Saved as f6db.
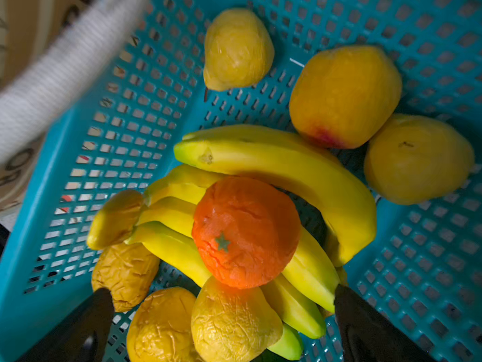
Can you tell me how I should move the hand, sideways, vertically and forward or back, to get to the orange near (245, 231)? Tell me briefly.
Roughly 0.014 m right, 0.003 m up and 0.035 m forward.
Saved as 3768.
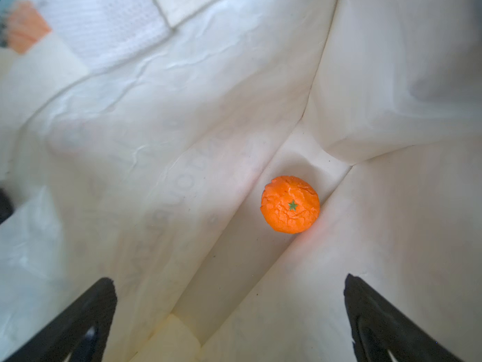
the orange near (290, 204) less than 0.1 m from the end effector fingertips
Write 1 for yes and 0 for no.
0
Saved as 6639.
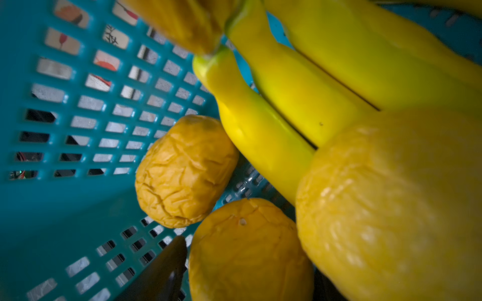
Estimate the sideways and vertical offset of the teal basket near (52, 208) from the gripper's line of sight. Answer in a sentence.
Correction is 0.108 m left and 0.017 m up.
